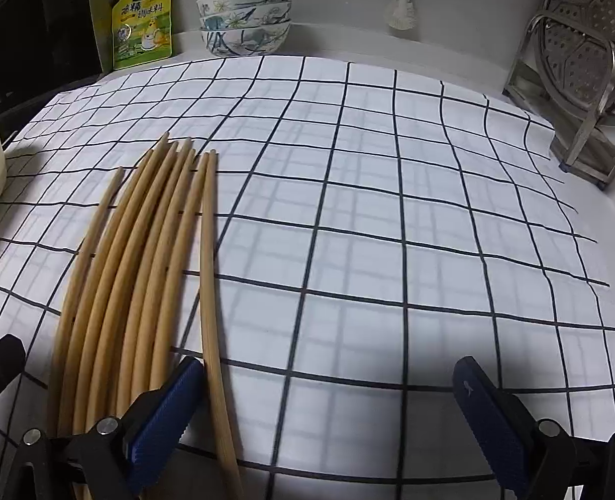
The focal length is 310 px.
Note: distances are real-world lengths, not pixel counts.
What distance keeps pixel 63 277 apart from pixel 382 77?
30.8 cm

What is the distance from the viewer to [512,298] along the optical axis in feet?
0.447

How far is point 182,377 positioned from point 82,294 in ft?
0.291

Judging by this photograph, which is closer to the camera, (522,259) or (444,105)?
(522,259)

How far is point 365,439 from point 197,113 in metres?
0.273

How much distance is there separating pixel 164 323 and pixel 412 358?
10.7 cm

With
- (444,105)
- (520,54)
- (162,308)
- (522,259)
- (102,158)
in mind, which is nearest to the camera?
(162,308)

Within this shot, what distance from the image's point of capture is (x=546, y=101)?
0.325 metres

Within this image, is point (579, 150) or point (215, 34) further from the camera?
point (215, 34)

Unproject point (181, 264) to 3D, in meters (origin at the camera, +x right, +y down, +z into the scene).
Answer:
(-0.061, 0.006, 0.142)

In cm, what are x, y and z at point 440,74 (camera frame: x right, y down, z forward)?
(19.0, -27.0, 37.8)

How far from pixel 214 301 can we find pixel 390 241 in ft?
0.304

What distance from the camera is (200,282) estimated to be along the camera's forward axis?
0.136 m

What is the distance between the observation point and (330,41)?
1.265 feet

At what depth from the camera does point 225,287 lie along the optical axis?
0.451ft

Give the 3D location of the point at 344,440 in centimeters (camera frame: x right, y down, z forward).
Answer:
(1.3, 6.9, 9.7)

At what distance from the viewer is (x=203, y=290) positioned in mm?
133

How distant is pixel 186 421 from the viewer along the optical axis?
87 millimetres

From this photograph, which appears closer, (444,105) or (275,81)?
(444,105)

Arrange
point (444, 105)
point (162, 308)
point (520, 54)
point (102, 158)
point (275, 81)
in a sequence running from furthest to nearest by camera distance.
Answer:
point (520, 54)
point (275, 81)
point (444, 105)
point (102, 158)
point (162, 308)

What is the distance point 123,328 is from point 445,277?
0.157 meters

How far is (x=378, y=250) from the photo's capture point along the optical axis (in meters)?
0.154

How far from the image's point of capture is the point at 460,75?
37.8 cm
